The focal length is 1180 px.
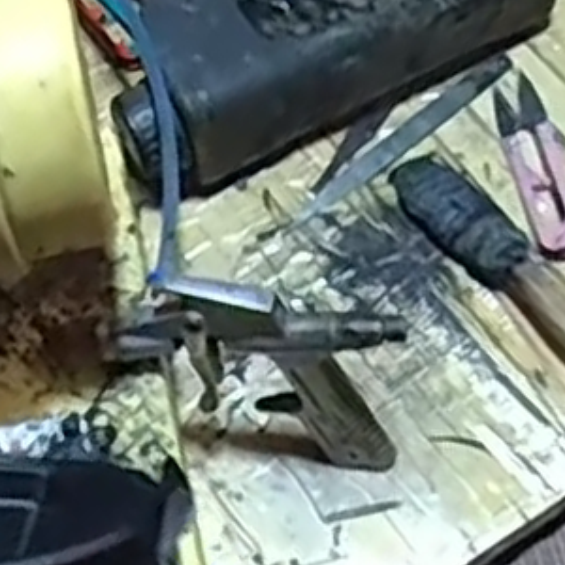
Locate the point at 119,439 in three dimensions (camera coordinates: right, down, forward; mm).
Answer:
(-59, 57, 427)

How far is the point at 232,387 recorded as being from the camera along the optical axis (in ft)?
1.643

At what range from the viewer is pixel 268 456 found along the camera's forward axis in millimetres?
484

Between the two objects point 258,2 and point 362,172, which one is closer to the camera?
point 362,172

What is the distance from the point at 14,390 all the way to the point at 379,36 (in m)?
0.231

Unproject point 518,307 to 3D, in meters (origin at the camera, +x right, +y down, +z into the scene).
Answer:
(0.102, 0.011, 0.511)

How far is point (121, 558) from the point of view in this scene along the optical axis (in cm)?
28.7

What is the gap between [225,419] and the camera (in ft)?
1.631

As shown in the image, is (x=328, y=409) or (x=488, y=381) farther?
(x=488, y=381)

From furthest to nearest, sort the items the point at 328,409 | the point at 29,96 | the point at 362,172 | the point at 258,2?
the point at 258,2 → the point at 362,172 → the point at 328,409 → the point at 29,96

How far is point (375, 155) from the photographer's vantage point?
1.844 ft

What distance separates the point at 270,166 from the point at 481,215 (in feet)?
0.348

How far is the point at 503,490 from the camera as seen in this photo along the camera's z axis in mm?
472

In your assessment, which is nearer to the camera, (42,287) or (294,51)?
(42,287)

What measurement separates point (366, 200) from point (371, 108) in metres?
0.053

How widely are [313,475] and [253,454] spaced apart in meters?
0.027

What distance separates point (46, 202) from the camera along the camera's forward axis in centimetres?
34.7

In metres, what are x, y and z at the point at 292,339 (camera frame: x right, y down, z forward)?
(0.004, 0.020, 0.410)

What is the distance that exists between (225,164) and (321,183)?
5.0cm

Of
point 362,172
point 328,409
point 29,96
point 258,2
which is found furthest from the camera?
point 258,2

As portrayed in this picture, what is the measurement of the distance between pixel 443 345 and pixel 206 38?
17.0 cm

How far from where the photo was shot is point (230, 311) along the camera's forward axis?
0.405 metres

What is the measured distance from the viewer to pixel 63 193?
34.7 centimetres
